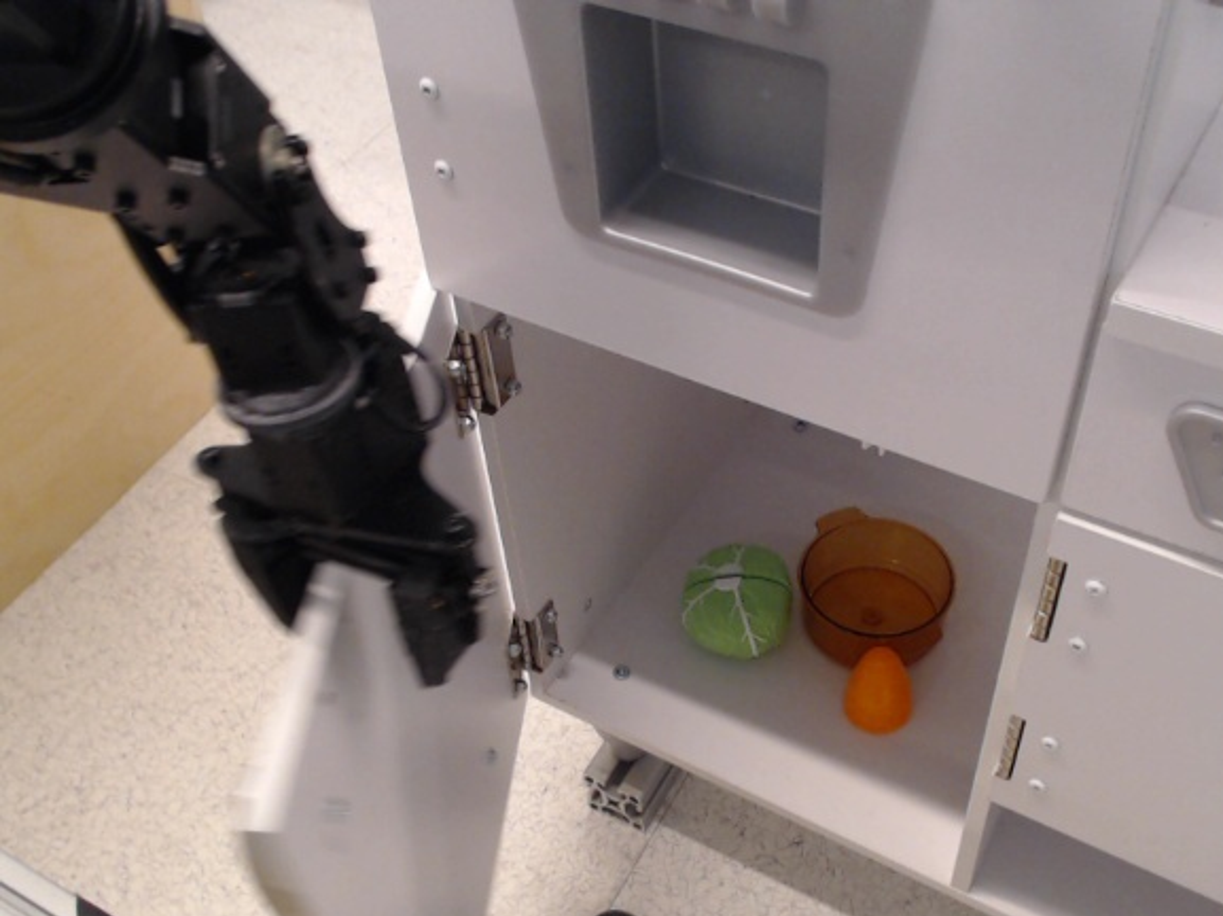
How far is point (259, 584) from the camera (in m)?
0.433
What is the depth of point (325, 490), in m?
0.378
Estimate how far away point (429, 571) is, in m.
0.389
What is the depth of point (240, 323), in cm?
34.2
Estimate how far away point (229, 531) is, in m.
0.416
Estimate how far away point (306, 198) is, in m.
0.326
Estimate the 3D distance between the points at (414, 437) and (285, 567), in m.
0.070
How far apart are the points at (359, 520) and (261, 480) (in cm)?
4.1
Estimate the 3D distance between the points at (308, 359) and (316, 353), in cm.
0.3
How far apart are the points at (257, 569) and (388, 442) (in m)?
0.070
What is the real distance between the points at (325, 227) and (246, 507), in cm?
11.5
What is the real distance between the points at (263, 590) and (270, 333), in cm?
12.1
